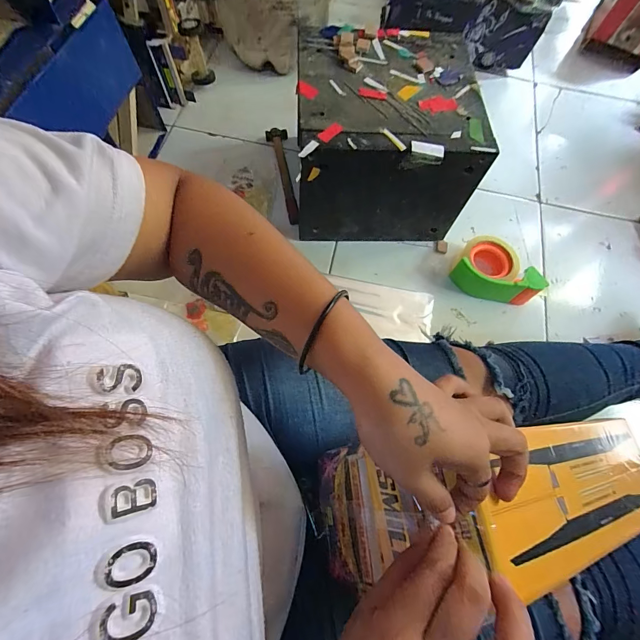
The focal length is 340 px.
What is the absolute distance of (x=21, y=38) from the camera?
1.497 feet

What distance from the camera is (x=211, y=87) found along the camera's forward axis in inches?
31.48

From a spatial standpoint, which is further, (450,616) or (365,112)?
(365,112)

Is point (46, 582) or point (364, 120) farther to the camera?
point (364, 120)

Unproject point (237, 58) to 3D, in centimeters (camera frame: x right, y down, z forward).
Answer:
(-19.5, -61.3, 80.1)

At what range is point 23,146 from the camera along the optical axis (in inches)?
6.70

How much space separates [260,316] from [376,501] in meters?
0.15

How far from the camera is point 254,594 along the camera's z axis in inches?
6.96

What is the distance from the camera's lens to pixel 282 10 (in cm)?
71.1

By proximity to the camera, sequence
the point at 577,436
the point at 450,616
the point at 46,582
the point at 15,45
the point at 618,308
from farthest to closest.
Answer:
the point at 618,308 > the point at 15,45 > the point at 577,436 > the point at 450,616 > the point at 46,582

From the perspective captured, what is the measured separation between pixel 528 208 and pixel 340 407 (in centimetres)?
62.9

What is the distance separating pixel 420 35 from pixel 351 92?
199mm

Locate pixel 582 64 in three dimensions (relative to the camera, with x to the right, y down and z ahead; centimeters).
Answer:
(73.5, -71.6, 95.5)

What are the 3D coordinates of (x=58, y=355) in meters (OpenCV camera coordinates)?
(-0.107, 0.014, 0.139)

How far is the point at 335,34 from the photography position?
1.812ft

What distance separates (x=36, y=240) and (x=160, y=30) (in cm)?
68.5

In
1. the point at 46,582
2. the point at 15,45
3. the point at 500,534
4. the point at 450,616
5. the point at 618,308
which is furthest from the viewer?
the point at 618,308

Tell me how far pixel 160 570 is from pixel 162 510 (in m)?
0.02

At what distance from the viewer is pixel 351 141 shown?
472 mm

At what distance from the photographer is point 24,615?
111 millimetres

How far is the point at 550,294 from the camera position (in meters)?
0.64

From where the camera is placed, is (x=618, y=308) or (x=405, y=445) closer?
(x=405, y=445)

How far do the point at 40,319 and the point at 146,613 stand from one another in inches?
4.81
